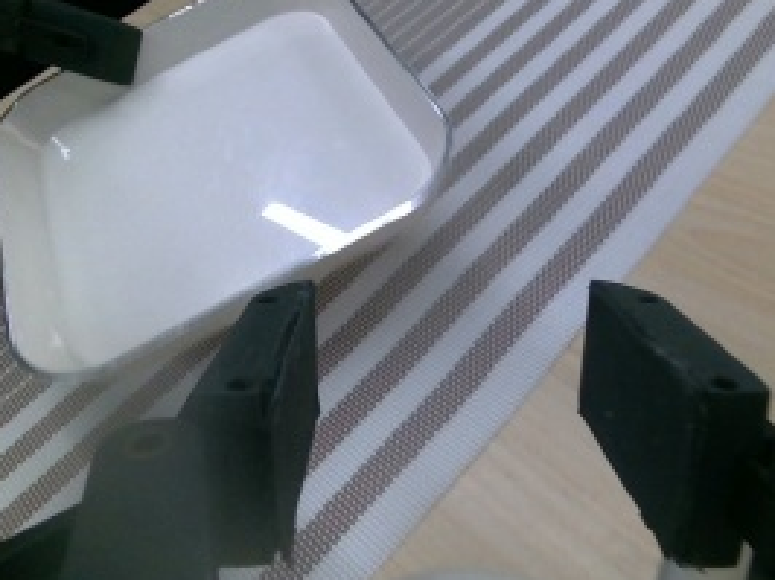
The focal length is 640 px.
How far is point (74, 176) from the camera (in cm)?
25.3
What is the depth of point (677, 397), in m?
0.075
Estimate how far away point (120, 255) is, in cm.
22.9
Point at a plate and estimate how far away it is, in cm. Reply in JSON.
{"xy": [219, 179], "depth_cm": 23.3}
